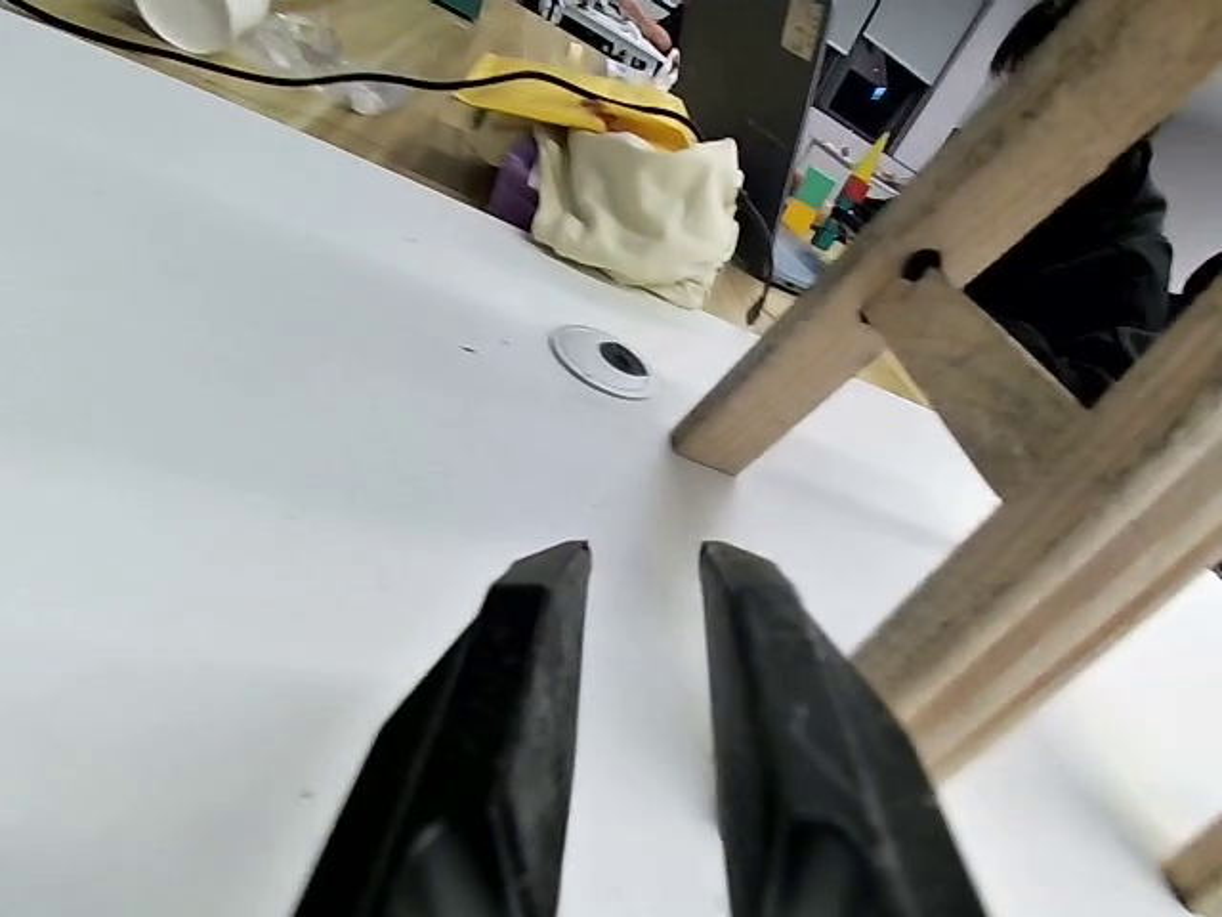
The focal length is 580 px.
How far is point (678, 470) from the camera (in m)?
0.260
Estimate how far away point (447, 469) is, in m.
0.195
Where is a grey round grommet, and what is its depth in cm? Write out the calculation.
Location: (587, 352)
Opposite edges: (554, 330), (650, 394)
Size in pixels = √((650 − 554)² + (394 − 330)²) = 115 px
Real size ≈ 5.8 cm
Distance = focal length × real size / size in pixels = 580 × 5.8 / 115 = 29.3 cm
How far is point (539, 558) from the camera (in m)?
0.087
